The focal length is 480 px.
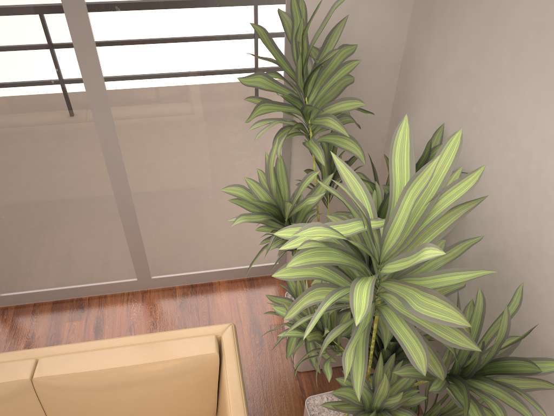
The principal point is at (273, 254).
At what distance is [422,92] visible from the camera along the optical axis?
2409mm

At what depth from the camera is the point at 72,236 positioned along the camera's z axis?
3.04 meters

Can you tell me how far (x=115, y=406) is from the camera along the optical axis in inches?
85.0

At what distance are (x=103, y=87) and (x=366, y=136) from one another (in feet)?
4.96

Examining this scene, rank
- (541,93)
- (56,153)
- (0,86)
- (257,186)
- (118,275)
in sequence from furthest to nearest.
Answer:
(118,275)
(56,153)
(0,86)
(257,186)
(541,93)

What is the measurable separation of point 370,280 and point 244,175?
1861mm

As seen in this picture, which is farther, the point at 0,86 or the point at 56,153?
the point at 56,153

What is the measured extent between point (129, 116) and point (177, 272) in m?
1.23

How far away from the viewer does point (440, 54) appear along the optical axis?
2.21 metres

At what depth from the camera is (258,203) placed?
1.95 m

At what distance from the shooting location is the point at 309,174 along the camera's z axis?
2.02 metres

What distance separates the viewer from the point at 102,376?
6.79 feet

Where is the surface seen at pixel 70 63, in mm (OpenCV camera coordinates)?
(-982, -925, 2311)

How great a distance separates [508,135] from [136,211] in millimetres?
2121

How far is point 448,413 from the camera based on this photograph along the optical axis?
7.15 feet

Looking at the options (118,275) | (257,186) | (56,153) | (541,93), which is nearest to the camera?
(541,93)

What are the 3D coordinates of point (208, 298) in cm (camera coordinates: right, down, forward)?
(-47, 32, 345)

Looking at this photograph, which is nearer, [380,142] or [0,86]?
[0,86]

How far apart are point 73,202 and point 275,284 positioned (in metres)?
1.49

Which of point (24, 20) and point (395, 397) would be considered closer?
point (395, 397)

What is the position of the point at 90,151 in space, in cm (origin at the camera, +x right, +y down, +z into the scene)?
(-102, -57, 265)

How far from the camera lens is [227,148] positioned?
2.79 m

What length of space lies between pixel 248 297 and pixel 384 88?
1.67 meters
